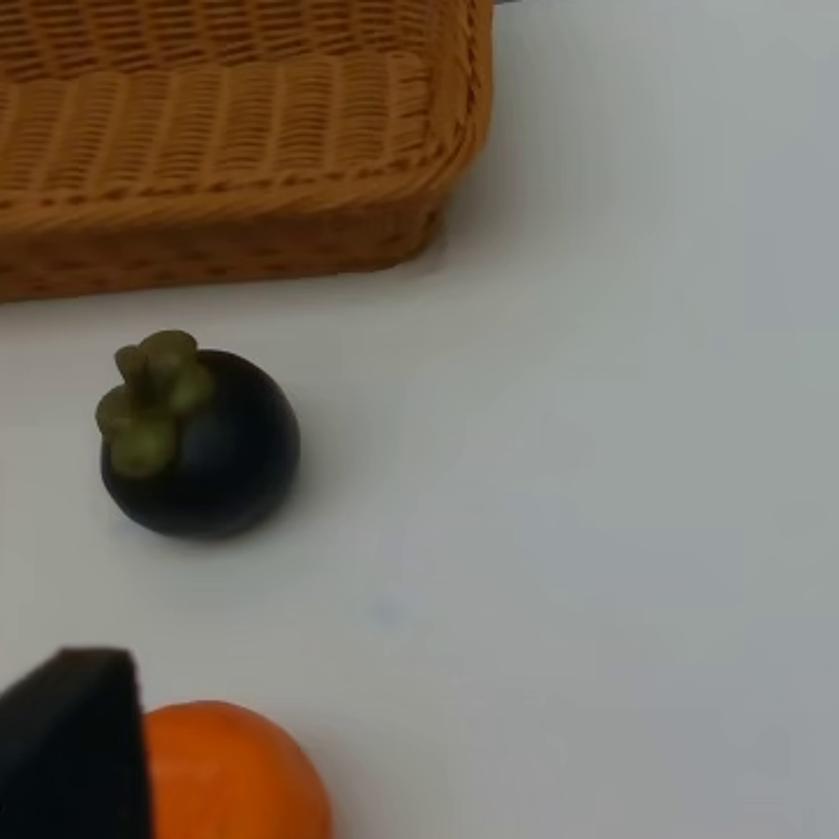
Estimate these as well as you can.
How wide do my fingers need to spread to hold the mangosteen at pixel [197, 426]? Tell me briefly.
I'd say 6.6 centimetres.
Which is farther from the spot the photo was taken from, the tan basket at pixel [204, 102] or the mangosteen at pixel [197, 426]? Tell me briefly.
The tan basket, it's more distant.
What's the as-the-crow-flies distance from the tan basket at pixel [204, 102] to the mangosteen at pixel [197, 426]? Tell me briefly.
Roughly 24.9 centimetres in a straight line.
